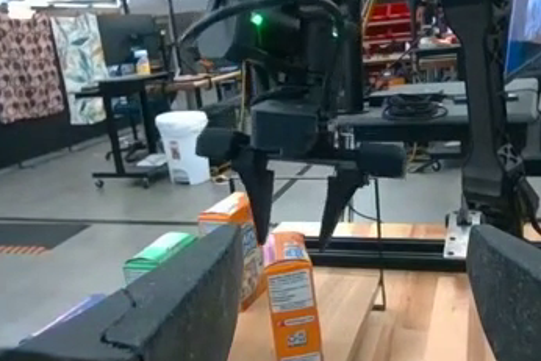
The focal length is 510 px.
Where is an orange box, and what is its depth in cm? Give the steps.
Position in the image: (286, 260)
Edges: (270, 312), (315, 306)
Span in pixels = √((315 - 270)² + (312 - 306)²) = 45 px
Physical span ≈ 4.0 cm
Depth = focal length × physical span / span in pixels = 510 × 4.0 / 45 = 45.3 cm
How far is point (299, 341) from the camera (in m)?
0.451
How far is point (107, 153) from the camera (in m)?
5.773
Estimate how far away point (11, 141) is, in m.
5.378
